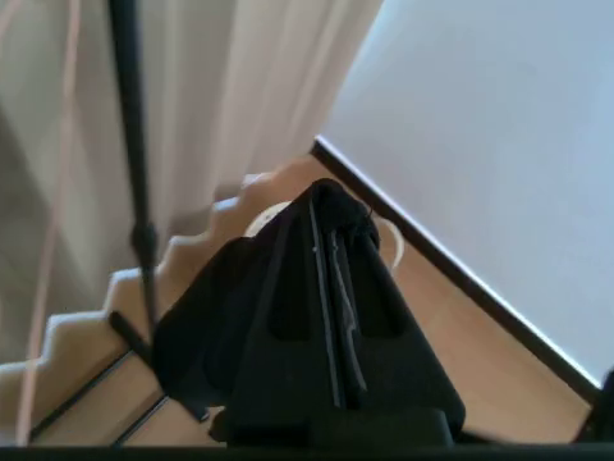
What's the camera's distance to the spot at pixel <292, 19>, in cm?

90.9 cm

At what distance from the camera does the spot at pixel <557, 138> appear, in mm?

1084 mm

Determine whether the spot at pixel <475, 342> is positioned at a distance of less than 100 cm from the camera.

nope

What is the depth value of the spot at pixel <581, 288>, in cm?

128.8 cm

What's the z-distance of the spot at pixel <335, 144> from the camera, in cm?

161.1 cm

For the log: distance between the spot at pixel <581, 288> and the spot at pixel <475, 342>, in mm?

402 mm

